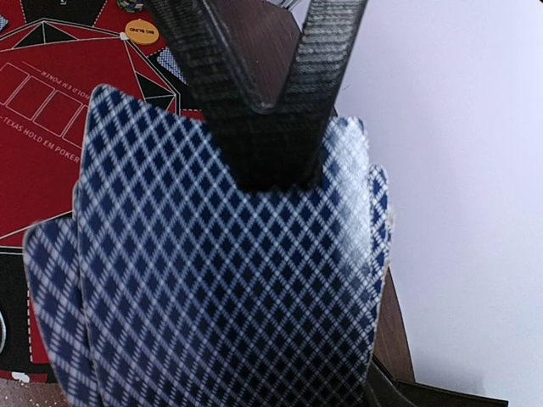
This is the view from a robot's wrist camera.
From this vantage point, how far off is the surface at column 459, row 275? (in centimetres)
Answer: 42.0cm.
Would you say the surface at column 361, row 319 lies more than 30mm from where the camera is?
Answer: Yes.
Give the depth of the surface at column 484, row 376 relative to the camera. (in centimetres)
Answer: 37.1cm.
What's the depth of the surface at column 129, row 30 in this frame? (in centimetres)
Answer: 29.4cm.
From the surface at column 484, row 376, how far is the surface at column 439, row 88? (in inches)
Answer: 21.2in.
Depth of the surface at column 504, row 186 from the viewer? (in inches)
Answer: 14.1in.
